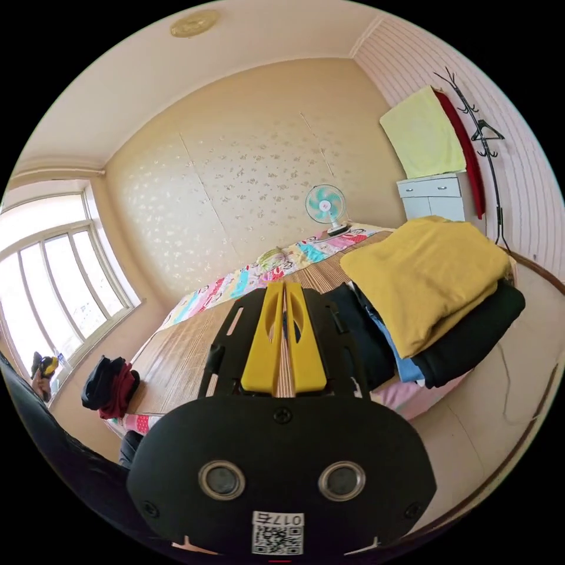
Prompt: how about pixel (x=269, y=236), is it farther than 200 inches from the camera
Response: no

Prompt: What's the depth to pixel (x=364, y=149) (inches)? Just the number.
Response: 71.3

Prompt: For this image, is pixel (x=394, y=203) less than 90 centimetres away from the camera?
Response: no

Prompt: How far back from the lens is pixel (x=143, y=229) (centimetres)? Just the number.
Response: 219.3

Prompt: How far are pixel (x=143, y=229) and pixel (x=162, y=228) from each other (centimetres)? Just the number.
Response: 44.1

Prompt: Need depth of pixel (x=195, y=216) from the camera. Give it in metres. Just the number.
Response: 2.186

